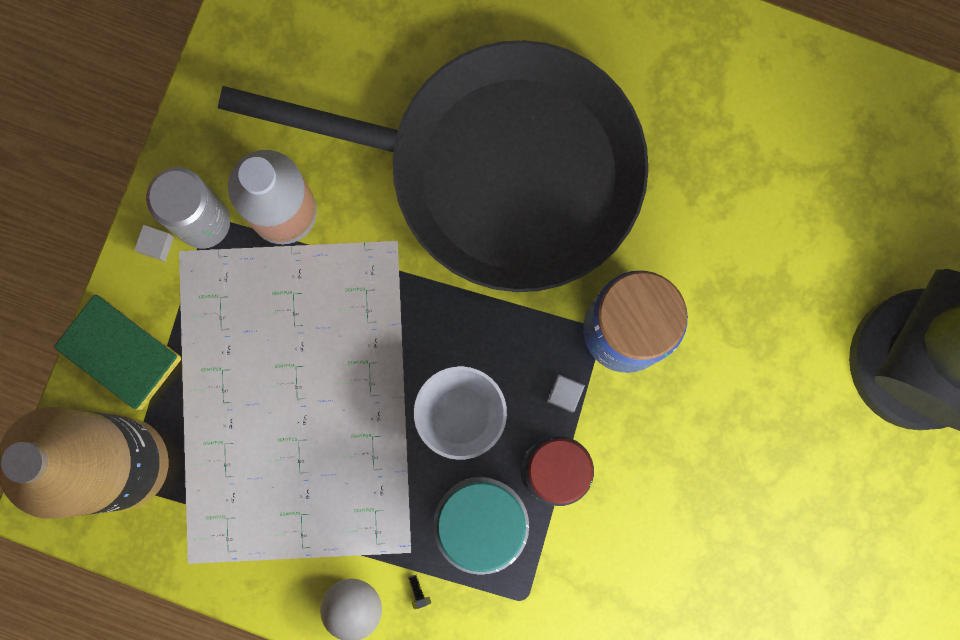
* **the ball at (351, 609) camera depth:** 1.3 m
* **depth order point (216, 414) vs the bottle at (80, 463) - farther:** Point (216, 414)
* **the jar at (557, 471) depth estimate:** 1.2 m
* **the ball at (351, 609)–point (487, 488) distance:** 0.2 m
* **camera depth of the block at (565, 393):** 1.4 m
